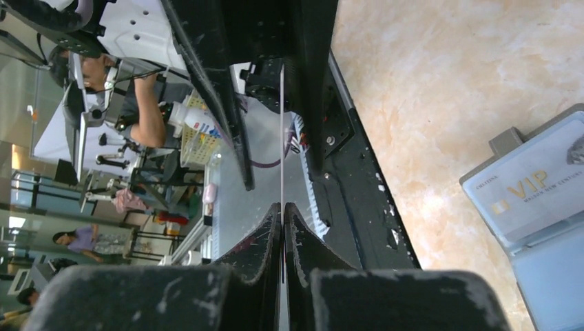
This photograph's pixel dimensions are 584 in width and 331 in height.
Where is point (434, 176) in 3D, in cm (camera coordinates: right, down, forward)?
(14.7, 0.9, 30.6)

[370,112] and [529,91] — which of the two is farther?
[370,112]

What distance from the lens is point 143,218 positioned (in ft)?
11.934

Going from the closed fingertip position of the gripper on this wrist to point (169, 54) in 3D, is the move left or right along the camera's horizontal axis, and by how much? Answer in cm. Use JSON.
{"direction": "left", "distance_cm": 16.7}

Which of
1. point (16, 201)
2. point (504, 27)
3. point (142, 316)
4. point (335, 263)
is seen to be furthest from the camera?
point (16, 201)

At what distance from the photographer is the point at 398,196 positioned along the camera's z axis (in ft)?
1.107

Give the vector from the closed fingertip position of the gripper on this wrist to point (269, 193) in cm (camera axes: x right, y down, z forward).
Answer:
(-4.0, 3.0, 43.3)

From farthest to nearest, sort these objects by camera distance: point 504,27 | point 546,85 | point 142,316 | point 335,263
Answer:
1. point 504,27
2. point 546,85
3. point 335,263
4. point 142,316

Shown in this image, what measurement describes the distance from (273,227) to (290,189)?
0.414 meters

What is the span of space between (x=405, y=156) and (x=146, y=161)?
3.016 m

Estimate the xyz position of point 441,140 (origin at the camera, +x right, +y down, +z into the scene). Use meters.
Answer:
(0.156, -0.028, 0.310)

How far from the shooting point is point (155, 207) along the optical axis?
308.7 centimetres

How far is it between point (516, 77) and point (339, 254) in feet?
0.871

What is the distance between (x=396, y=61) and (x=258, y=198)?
1.197 feet

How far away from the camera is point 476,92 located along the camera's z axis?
29.2cm

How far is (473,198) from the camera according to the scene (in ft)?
0.826

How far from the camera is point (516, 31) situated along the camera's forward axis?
0.276 m

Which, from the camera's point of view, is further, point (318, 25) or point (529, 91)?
point (529, 91)

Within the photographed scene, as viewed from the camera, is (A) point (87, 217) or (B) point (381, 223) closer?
(B) point (381, 223)

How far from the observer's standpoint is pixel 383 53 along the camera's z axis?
0.423m

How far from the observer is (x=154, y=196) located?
9.703ft

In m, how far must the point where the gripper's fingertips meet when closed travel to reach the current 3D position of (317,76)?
0.065

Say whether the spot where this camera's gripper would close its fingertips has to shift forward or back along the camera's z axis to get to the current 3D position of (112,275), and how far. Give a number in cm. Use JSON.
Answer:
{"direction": "back", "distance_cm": 11.6}

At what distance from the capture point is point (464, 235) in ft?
0.873

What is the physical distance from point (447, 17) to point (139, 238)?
4.011m

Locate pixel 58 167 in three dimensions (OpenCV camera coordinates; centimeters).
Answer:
(-252.5, -0.4, 318.4)

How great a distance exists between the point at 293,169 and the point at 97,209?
3.806 m
